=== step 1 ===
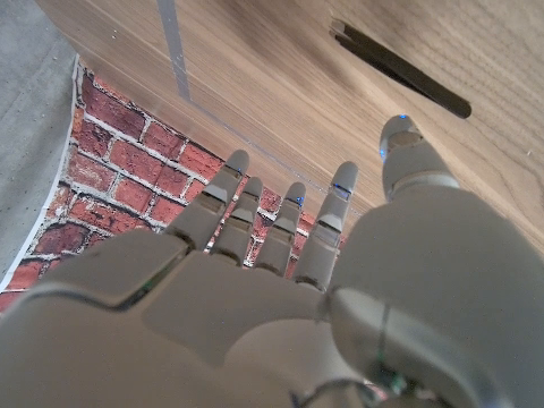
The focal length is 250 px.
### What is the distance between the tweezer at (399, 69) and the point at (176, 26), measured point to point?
approximately 200 millimetres

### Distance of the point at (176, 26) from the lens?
approximately 238 millimetres

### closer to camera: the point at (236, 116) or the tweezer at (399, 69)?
the tweezer at (399, 69)

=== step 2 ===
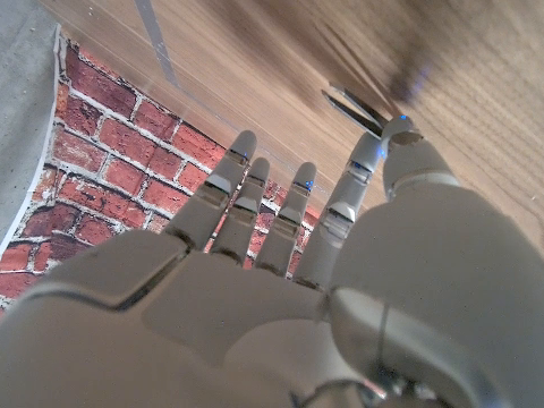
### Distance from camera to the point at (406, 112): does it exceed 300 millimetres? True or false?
false

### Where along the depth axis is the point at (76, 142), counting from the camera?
approximately 574 millimetres

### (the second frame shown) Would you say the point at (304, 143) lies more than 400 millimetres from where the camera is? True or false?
false

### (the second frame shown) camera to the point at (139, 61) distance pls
approximately 361 millimetres

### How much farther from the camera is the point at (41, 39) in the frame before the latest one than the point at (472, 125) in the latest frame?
288 millimetres

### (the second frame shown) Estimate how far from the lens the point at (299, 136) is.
approximately 261 millimetres

